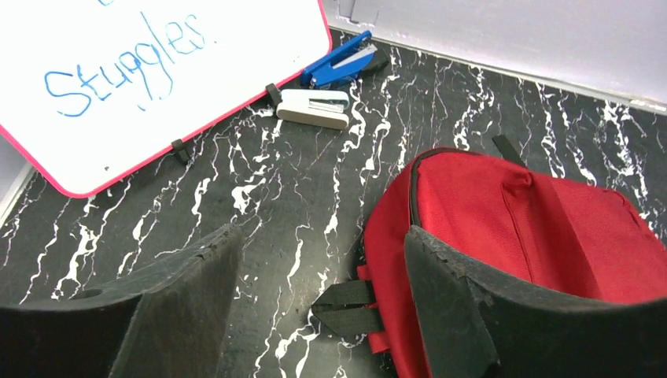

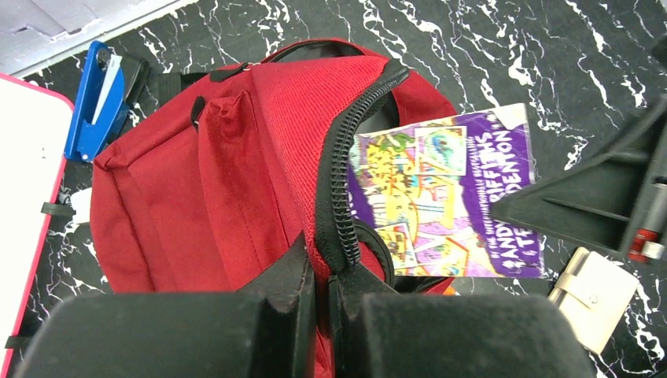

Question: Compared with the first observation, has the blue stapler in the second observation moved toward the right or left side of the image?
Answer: left

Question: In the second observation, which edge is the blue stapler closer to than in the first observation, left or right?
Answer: left

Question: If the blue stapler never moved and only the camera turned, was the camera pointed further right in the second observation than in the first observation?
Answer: yes

